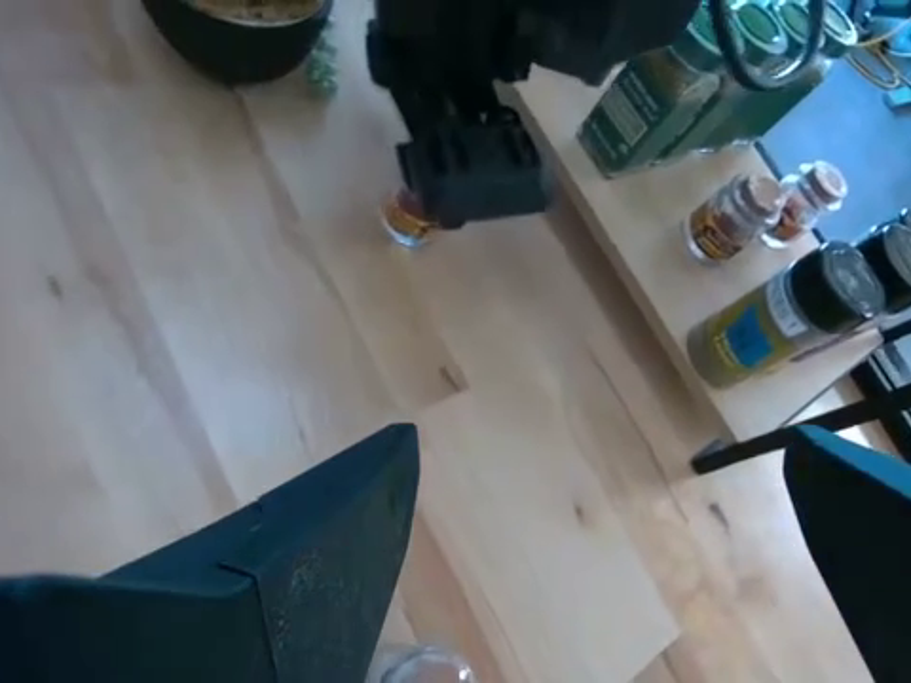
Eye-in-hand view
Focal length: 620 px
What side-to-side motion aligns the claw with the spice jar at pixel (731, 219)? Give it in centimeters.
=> right 10.6 centimetres
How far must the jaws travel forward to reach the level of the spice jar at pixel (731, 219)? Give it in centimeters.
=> approx. 29.3 centimetres
